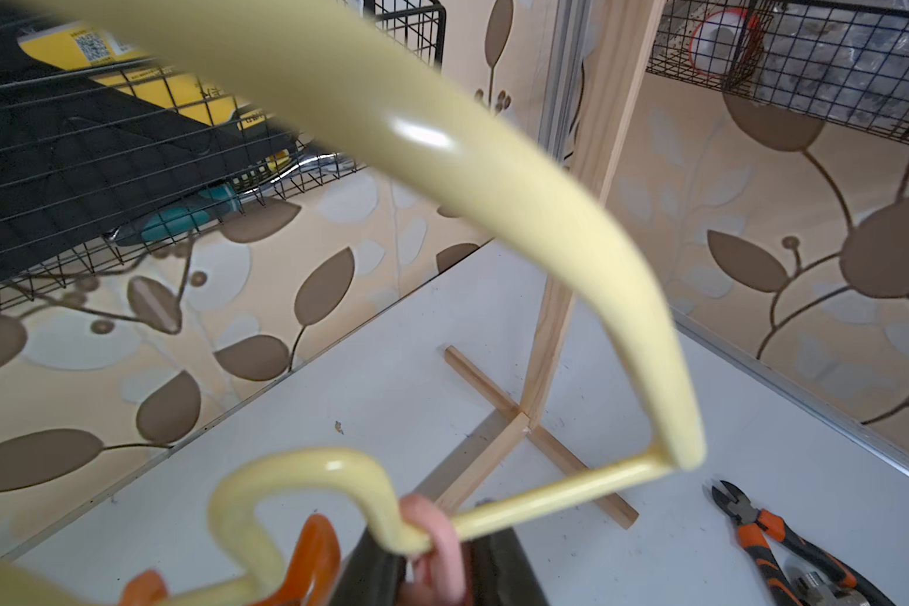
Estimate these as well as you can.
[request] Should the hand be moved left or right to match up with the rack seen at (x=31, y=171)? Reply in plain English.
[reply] Relative to the gripper, the rack seen at (x=31, y=171) is on the left.
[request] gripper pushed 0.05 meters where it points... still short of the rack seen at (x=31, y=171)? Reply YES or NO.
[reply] YES.
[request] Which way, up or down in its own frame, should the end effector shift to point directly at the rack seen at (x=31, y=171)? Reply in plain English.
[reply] In gripper coordinates, pointing straight at the rack seen at (x=31, y=171) requires the gripper to move up.
